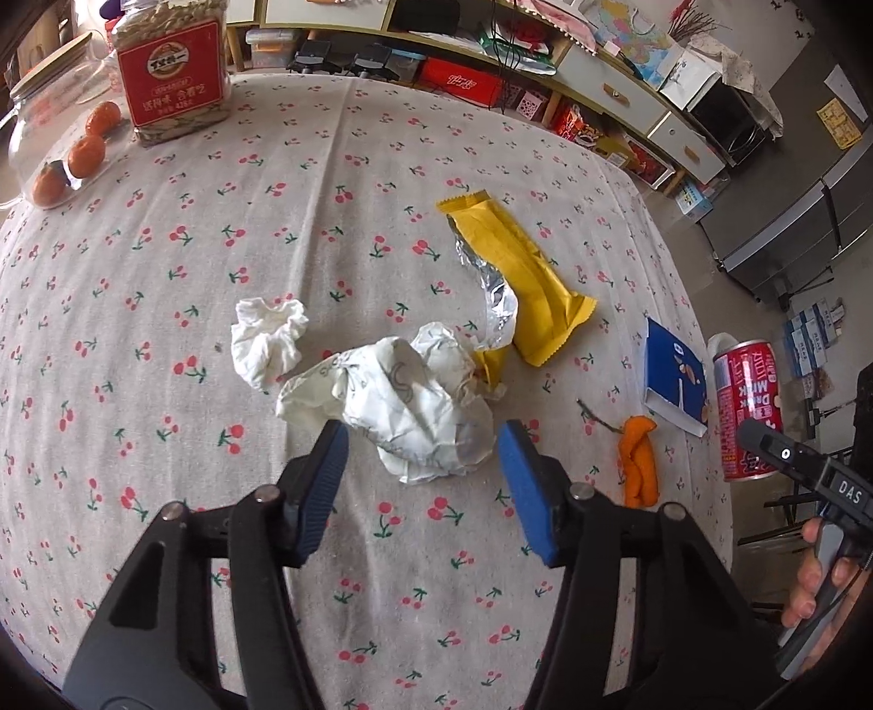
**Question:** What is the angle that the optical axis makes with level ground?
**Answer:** 62 degrees

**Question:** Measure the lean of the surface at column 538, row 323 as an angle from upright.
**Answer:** 67 degrees

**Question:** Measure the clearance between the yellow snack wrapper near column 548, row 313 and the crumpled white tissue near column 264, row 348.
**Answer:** 109 millimeters

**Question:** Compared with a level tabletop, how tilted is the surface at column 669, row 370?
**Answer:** 5 degrees

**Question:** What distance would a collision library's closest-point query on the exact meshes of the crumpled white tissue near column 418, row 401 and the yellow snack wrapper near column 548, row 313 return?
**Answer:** 47 millimeters

